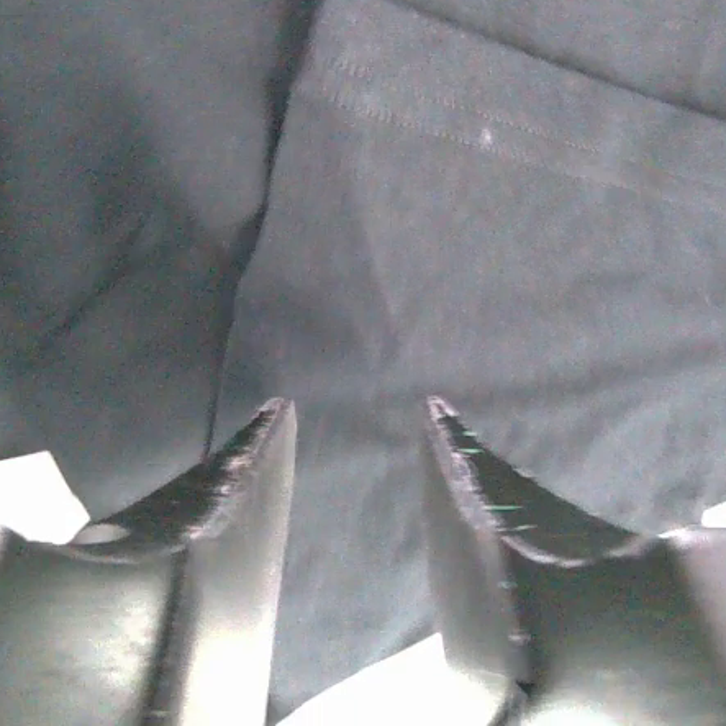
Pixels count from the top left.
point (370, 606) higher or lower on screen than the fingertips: lower
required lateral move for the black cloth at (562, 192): right
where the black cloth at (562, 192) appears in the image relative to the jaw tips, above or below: above
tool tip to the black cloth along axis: 5.2cm
